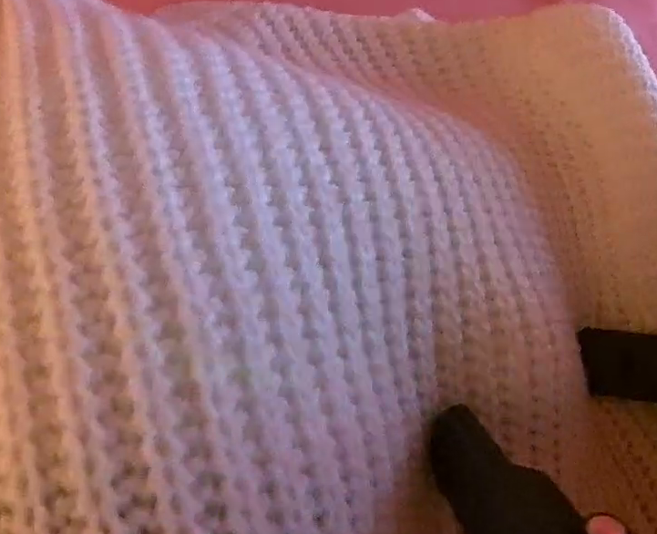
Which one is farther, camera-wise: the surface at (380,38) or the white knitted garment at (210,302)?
the surface at (380,38)
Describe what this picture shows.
A close view of a pale, ribbed knitted item lying on a pink surface, with dark gripper fingers at the lower right.
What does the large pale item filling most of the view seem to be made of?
Knitted yarn
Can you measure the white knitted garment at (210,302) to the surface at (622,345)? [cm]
Estimated: 11.1 centimetres.
